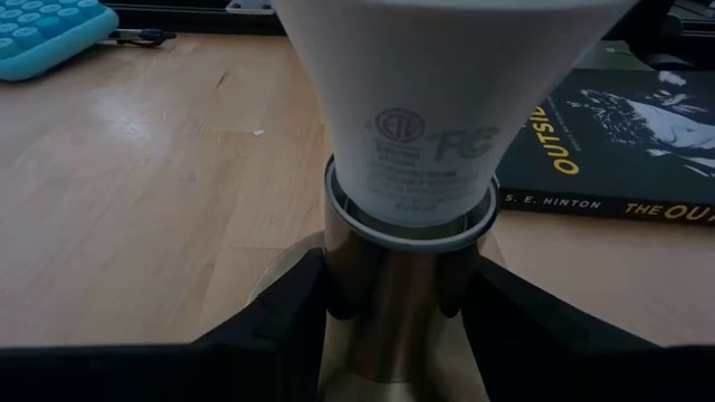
<question>Which is nearer to the camera, would you say: pixel 420,216 or pixel 54,154?
A. pixel 420,216
B. pixel 54,154</question>
<answer>A.</answer>
<question>Roughly how far is pixel 54,154 from pixel 164,58 in the actual scene?
A. 8 cm
B. 16 cm
C. 11 cm
D. 22 cm</question>
<answer>B.</answer>
<question>What depth does the camera see pixel 623,124 at?
A. 111 cm
B. 12 cm
C. 25 cm
D. 52 cm</question>
<answer>C.</answer>
<question>does the camera sit more than 20 cm from pixel 463,267
A. Yes
B. No</question>
<answer>B.</answer>
<question>Pixel 163,197 and pixel 373,249: which of them is farther from the lens?
A. pixel 163,197
B. pixel 373,249</question>
<answer>A.</answer>
